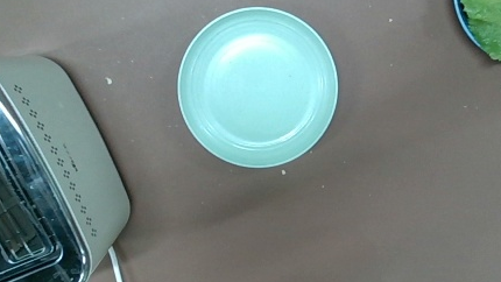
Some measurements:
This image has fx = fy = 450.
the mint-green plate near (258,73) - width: 19.8 cm
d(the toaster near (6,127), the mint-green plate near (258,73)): 29.0 cm
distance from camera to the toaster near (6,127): 39.9 cm
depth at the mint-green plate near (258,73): 57.4 cm
